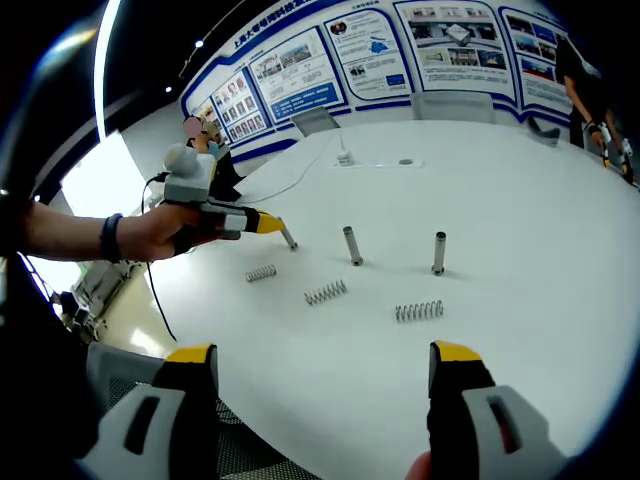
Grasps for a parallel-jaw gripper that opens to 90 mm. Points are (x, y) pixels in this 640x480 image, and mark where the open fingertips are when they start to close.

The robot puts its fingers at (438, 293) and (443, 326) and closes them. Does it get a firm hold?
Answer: Yes

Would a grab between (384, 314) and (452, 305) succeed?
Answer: Yes

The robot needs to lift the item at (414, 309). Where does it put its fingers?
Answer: [[385, 314], [452, 306]]

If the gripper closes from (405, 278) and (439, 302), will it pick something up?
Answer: No

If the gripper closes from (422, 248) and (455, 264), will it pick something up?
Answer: Yes

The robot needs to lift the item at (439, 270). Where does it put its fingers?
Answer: [[425, 242], [454, 270]]

